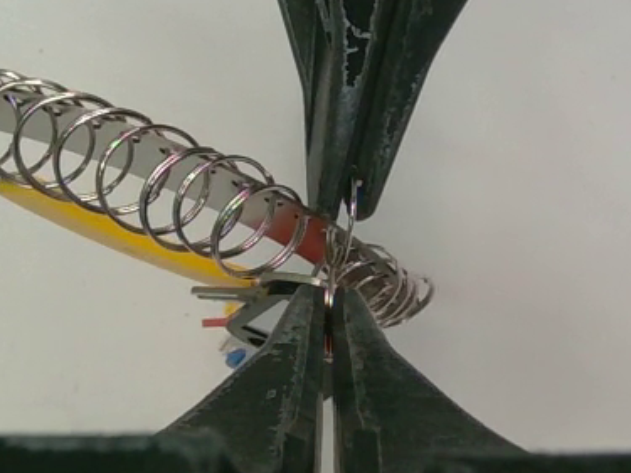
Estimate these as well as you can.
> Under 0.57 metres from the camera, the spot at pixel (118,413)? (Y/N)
Y.
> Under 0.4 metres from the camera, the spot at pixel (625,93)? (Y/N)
N.
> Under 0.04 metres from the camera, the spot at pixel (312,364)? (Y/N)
N.
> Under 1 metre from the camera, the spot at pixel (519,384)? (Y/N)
Y.
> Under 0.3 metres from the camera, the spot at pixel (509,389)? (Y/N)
N.
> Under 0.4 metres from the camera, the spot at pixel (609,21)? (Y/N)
N.
